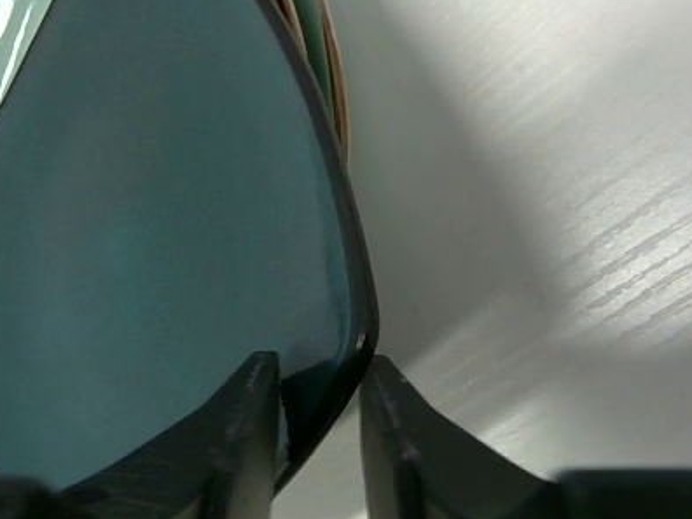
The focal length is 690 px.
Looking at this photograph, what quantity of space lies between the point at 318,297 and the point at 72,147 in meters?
0.119

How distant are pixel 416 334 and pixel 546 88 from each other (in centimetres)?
7.0

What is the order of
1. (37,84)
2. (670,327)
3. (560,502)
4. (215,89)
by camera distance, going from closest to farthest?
1. (560,502)
2. (670,327)
3. (215,89)
4. (37,84)

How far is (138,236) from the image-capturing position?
7.74 inches

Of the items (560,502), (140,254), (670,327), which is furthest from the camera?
(140,254)

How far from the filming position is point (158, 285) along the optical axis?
0.190 m

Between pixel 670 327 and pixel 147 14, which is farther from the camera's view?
pixel 147 14

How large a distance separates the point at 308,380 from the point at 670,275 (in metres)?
0.081

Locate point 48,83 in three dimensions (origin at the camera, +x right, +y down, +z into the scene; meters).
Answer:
(-0.101, -0.060, 0.229)

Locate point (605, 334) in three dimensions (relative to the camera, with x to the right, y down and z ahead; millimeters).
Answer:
(59, 17, 157)

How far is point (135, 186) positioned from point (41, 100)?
0.065 m

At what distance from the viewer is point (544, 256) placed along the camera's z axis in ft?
0.543

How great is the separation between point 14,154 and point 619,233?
20.4 centimetres

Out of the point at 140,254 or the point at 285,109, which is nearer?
the point at 285,109

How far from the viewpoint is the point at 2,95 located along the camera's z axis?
10.46 inches

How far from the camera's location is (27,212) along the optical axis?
0.238 meters

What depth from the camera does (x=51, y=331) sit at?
0.227 m

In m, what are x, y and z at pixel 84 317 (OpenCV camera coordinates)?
(-0.083, 0.018, 0.215)

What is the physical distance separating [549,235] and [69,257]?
15.0 cm

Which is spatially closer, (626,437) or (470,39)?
(626,437)

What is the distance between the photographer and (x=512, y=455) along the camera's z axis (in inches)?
6.71

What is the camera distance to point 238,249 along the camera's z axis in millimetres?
167

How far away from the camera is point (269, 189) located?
0.524ft
